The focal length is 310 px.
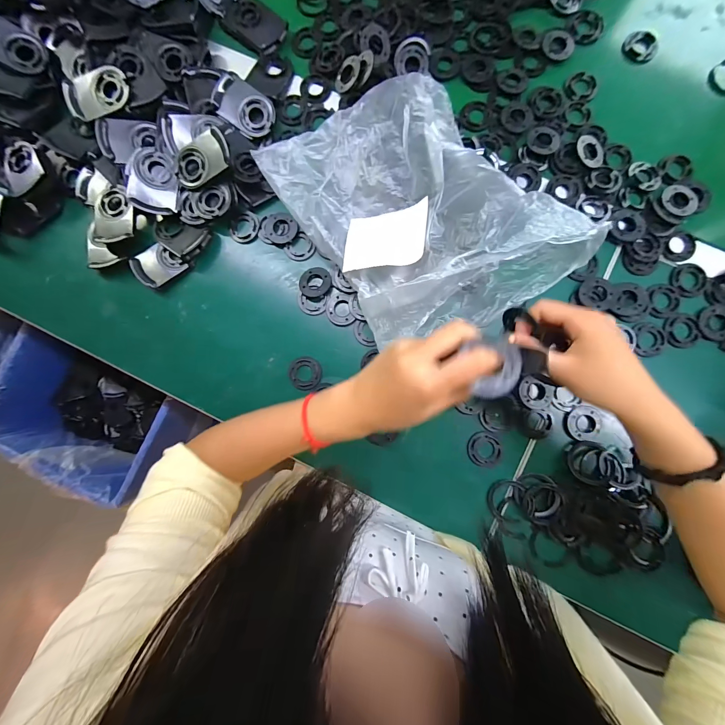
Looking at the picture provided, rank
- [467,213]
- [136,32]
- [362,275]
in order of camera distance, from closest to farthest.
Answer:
[467,213] < [362,275] < [136,32]

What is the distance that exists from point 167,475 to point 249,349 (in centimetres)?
18.1

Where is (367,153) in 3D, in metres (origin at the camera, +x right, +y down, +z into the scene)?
(0.006, -0.248, 0.372)

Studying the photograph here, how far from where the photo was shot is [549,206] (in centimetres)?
27.7

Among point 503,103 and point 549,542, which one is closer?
point 549,542

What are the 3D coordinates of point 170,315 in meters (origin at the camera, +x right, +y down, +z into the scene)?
(-0.269, -0.066, 0.441)

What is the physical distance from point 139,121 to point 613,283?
2.205ft

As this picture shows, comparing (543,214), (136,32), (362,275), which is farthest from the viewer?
(136,32)

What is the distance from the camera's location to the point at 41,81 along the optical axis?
447 millimetres

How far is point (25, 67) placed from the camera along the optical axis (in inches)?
17.38

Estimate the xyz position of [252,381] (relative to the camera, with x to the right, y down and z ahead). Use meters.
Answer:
(-0.150, 0.026, 0.429)

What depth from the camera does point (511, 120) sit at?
432 millimetres

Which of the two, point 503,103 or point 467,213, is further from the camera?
point 503,103

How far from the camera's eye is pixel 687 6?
1.441 feet

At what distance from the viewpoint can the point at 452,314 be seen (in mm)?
379

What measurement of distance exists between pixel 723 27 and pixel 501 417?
63.6 centimetres

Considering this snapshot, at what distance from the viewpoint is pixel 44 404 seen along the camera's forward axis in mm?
804

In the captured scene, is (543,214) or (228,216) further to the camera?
(228,216)

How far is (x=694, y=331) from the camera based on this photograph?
40.5cm

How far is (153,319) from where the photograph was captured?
1.455 feet

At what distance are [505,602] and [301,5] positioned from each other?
2.530 ft

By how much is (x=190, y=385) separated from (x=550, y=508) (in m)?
0.493

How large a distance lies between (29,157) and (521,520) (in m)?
0.820
